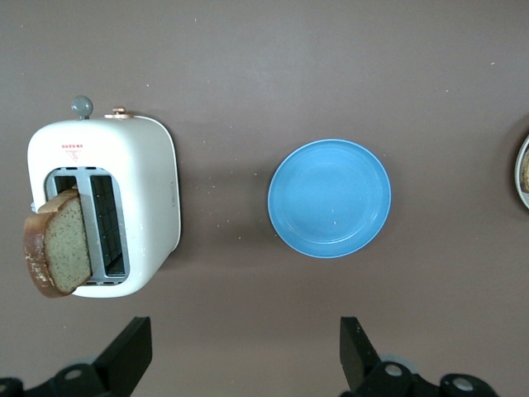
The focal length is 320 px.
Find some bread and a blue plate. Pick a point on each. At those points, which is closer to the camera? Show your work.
Bread: at (55, 247), depth ≈ 33.5 cm
Blue plate: at (329, 193), depth ≈ 52.9 cm
Depths: 33.5 < 52.9
Answer: bread
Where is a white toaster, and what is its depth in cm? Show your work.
Location: (118, 156)
Edge pixels: (97, 118), (115, 296)
Size in the image = √((115 - 97)² + (296 - 118)²) = 179 px
Physical size ≈ 22.0 cm
Depth = focal length × physical size / size in the image = 320 × 22.0 / 179 = 39.3 cm
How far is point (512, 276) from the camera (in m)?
0.579
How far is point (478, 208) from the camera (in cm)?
54.5
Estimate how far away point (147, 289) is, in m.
0.586
